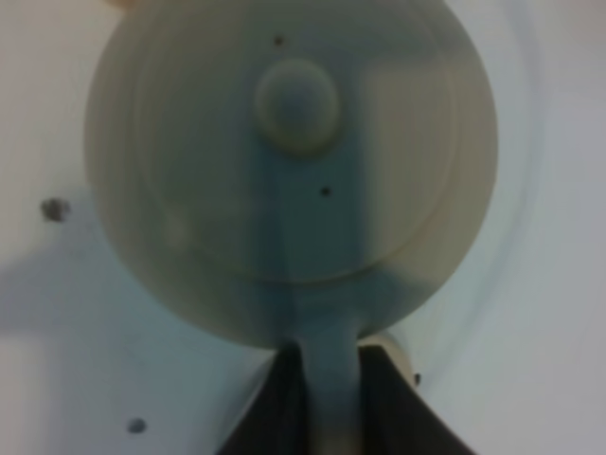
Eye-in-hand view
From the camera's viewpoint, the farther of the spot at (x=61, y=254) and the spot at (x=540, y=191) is the spot at (x=540, y=191).
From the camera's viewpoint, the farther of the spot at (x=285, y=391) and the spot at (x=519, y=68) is the spot at (x=519, y=68).
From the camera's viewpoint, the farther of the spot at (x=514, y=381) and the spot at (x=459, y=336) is the spot at (x=514, y=381).
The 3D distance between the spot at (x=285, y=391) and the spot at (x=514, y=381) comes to 12.6 inches.
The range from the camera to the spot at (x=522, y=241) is 13.1 inches.
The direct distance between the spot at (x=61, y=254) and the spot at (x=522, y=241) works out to 9.9 inches.
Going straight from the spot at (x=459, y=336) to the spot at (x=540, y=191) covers 3.7 inches.
